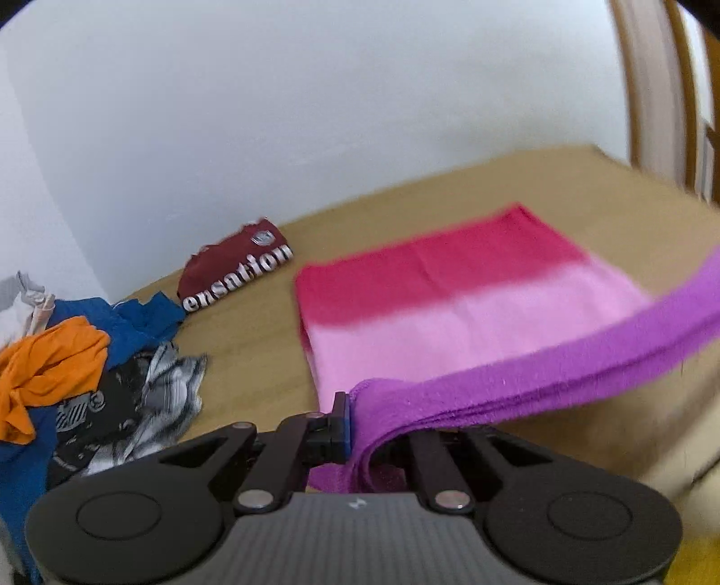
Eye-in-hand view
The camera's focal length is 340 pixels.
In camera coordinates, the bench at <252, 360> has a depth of 500 mm.
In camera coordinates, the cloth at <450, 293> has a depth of 483 mm.
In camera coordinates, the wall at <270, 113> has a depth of 730 mm.
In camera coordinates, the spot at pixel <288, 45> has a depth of 623 mm.
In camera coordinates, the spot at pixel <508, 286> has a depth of 458 mm.
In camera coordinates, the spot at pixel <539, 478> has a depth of 61 mm.
